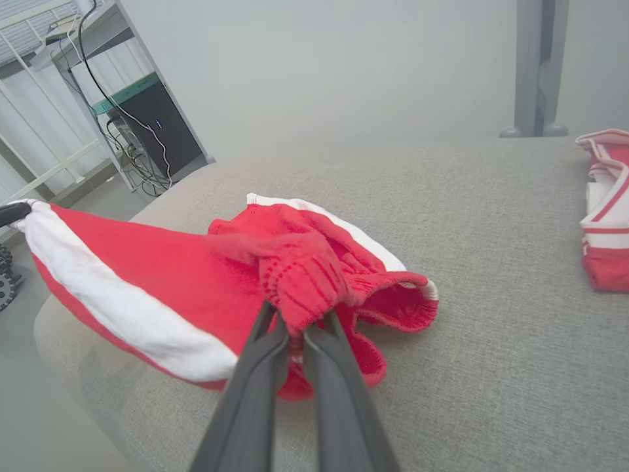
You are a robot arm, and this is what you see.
4in: is the spot at pixel (559, 381) farther than that from the camera? Return a boolean. true
Checking: how far is the spot at pixel (91, 175) from my camera right now (inches)? Just the number. 85.3
Estimate the camera's range to the spot at pixel (77, 353). [inches] Just the number. 14.7
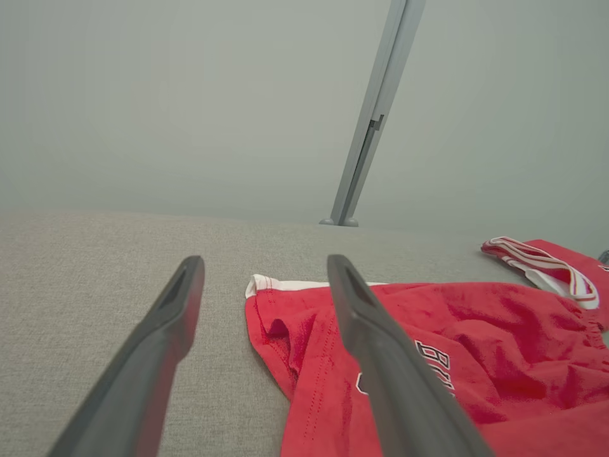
5in: is the spot at pixel (474, 343) farther than that from the camera? Return a boolean. true
Checking: how far is the spot at pixel (436, 37) from my camera right now (inches)? Just the number. 26.3
Estimate the camera's range to the spot at pixel (6, 87). [inches] Just the number. 20.0
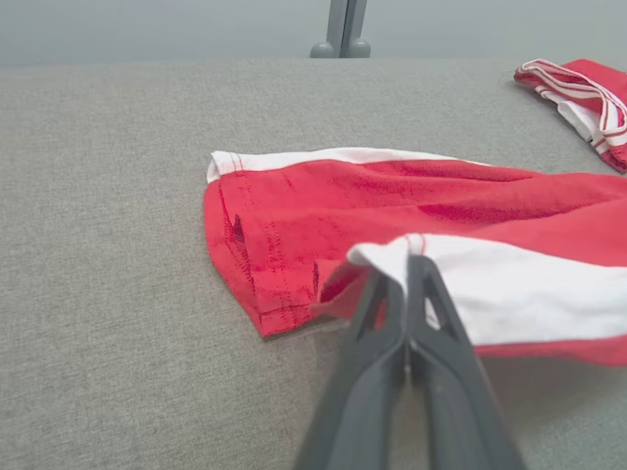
20in: is the spot at pixel (132, 181) farther than that from the camera? Return a boolean. false
Checking: how far is the spot at pixel (467, 35) from my camera right now (inches)? Just the number. 33.6
Estimate the camera's range to the spot at pixel (428, 102). [inches] Just the number. 17.7
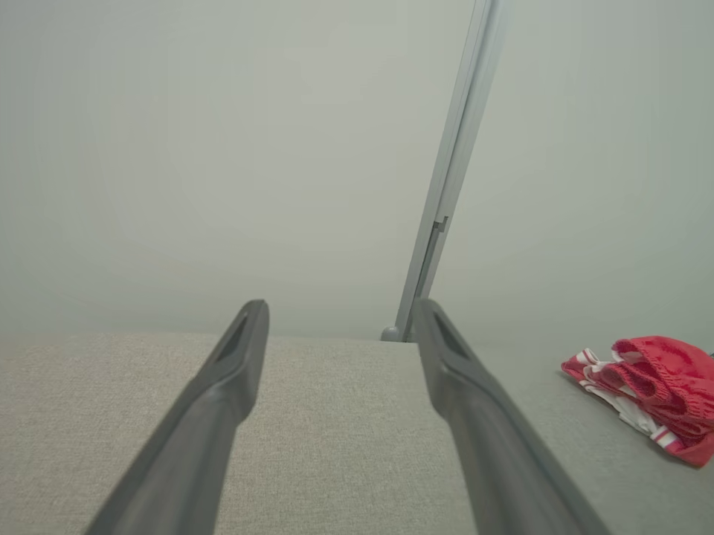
20in: is the spot at pixel (80, 423) farther than that from the camera? Return a boolean. false
Checking: how far is the spot at pixel (561, 302) from my camera right now (inches)? Just the number. 35.7
Estimate the camera's range to the spot at pixel (217, 107). [inches] Just the number. 23.7
